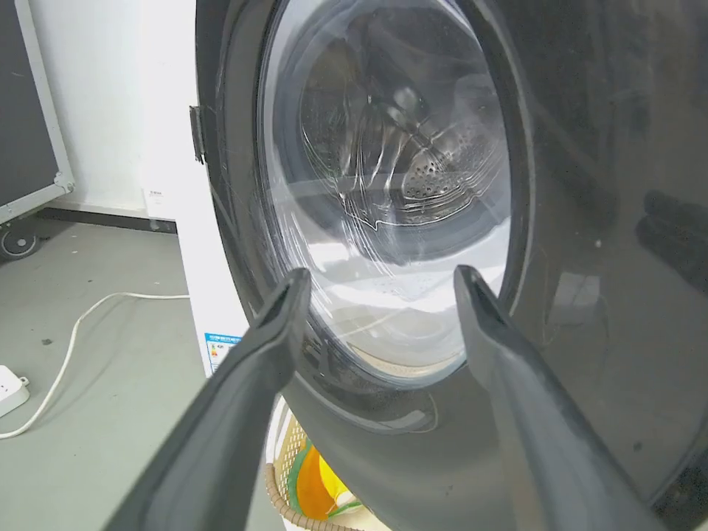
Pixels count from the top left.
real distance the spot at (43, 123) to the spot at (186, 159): 82.0 centimeters
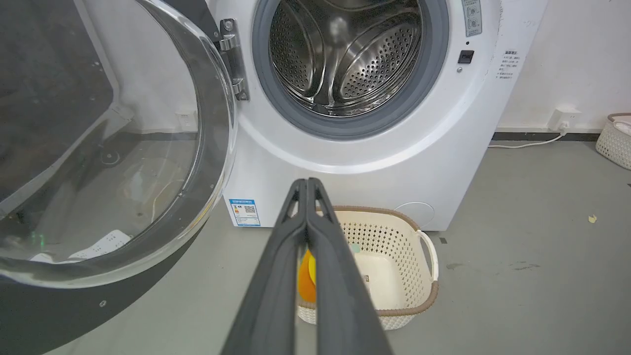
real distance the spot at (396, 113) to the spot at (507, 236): 53.5 centimeters
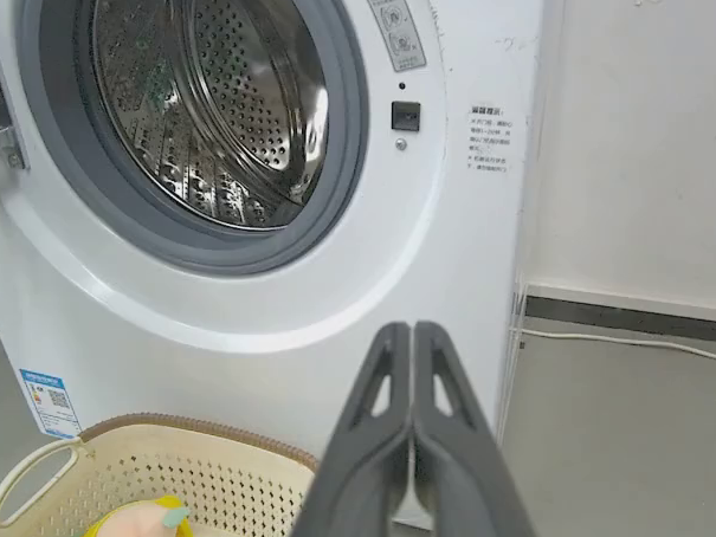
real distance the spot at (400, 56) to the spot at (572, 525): 56.4 centimeters
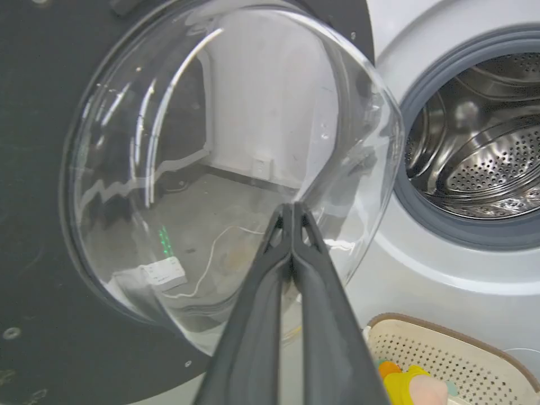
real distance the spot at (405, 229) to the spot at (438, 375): 31.2 centimeters
